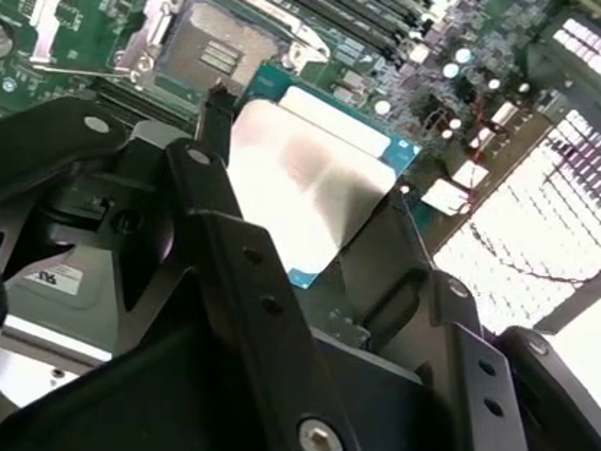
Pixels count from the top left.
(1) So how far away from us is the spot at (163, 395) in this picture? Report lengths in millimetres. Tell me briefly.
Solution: The camera sees the spot at (163, 395) at a depth of 70mm.
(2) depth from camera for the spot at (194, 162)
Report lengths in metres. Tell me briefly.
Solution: Measured from the camera, the spot at (194, 162) is 0.113m away.
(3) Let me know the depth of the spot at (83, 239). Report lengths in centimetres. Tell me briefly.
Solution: The camera is separated from the spot at (83, 239) by 10.5cm.
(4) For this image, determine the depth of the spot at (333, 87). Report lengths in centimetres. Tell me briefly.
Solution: From where the picture was taken, the spot at (333, 87) is about 32.0cm away.
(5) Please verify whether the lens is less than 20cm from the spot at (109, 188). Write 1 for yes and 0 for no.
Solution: 1
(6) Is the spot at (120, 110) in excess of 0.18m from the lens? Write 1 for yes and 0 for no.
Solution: 1
